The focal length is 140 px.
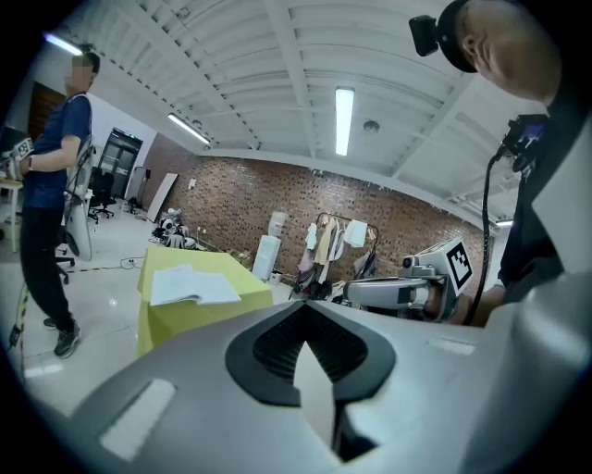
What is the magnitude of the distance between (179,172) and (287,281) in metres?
4.964

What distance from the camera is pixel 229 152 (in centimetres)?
323.6

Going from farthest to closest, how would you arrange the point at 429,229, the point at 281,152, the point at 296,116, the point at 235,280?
the point at 281,152 → the point at 429,229 → the point at 296,116 → the point at 235,280

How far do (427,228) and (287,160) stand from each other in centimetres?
329.9

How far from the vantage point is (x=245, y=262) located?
2514mm

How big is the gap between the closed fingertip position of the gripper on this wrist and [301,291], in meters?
2.253

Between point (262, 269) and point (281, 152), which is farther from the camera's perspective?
point (281, 152)

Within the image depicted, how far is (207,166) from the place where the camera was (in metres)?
3.380

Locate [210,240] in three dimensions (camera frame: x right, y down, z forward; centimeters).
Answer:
(-222.7, 14.7, 315.9)

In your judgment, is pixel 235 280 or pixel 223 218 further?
pixel 223 218

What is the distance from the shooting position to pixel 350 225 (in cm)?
215.8

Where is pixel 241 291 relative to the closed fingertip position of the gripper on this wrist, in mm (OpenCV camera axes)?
(-283, 219, 504)

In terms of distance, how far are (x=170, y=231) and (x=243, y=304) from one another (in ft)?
12.640

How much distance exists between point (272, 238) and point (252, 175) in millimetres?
1660

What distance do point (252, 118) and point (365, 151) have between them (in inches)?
90.06

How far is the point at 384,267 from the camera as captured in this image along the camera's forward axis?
2385mm

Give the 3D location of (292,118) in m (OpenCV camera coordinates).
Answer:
(-0.115, -2.010, 2.025)

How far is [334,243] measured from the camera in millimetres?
1999

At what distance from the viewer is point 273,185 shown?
2.915 metres

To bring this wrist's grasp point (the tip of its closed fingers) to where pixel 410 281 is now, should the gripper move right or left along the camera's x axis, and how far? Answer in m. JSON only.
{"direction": "right", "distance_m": 0.144}

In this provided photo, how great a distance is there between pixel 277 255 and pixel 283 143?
8.296 ft

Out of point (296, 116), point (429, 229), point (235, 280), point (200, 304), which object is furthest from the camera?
point (429, 229)

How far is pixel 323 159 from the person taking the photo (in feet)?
8.958

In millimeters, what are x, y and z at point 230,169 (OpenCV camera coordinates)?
(-1754, -1654, 3186)

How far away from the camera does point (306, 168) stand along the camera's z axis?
2.796m

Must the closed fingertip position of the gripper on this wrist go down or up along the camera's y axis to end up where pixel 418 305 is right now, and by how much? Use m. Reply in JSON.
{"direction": "down", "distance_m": 0.041}
